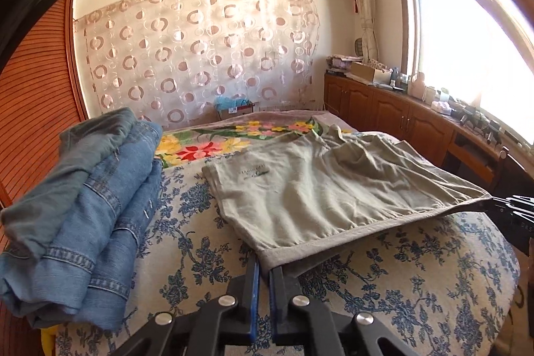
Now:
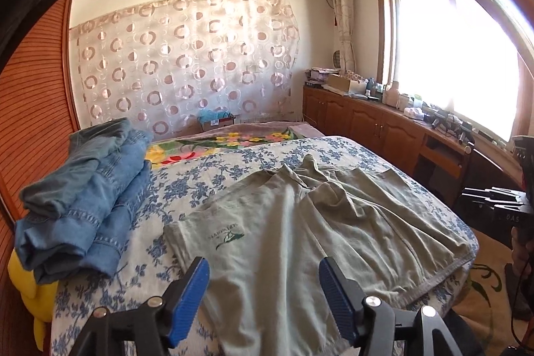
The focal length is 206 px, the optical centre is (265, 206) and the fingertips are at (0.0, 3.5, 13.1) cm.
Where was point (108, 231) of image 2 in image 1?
[107, 270]
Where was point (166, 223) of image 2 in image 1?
[185, 250]
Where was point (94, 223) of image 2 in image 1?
[84, 265]
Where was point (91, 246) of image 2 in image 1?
[85, 296]
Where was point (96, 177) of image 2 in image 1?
[84, 196]
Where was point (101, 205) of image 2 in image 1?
[93, 238]
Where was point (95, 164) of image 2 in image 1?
[81, 178]
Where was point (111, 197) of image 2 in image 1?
[106, 221]
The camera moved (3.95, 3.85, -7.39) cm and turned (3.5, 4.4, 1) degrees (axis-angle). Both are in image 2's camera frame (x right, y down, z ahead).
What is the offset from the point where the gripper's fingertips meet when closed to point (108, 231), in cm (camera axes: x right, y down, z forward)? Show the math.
Same point in image 1: (107, 270)
Lens distortion: too large to triangulate
Depth by eye ≈ 19.7 cm
Right of the camera ≈ -19.3 cm
Down from the camera ≈ 3.1 cm
Offset = (right, down, depth) - fingertips = (-19.3, 3.1, 19.7) - (0.0, 3.5, 13.1) = (-19.3, -0.4, 6.6) cm
Between the fingers? no
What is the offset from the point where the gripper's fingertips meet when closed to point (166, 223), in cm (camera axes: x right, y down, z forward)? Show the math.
Same point in image 1: (185, 250)
Lens distortion: small
Without the rotation = (185, 250) rotated by (-3.5, -4.4, -1) degrees = (166, 267)
Parallax in y = 267 - 223 = 44 px
Pixels from centre = 267 - 206 = 61 px
Depth = (focal length × move down - pixels from centre × move ahead) / parallax = (206 × 3.85 - 61 × (-7.39)) / 44 = (793.1 - (-450.79)) / 44 = 1243.89 / 44 = 28.3 cm
Right of the camera ≈ -14.8 cm
Down from the camera ≈ 2.4 cm
Offset = (right, down, depth) - fingertips = (-14.8, 2.4, 28.3) - (0.0, 3.5, 13.1) = (-14.8, -1.1, 15.2) cm
Between the fingers? no
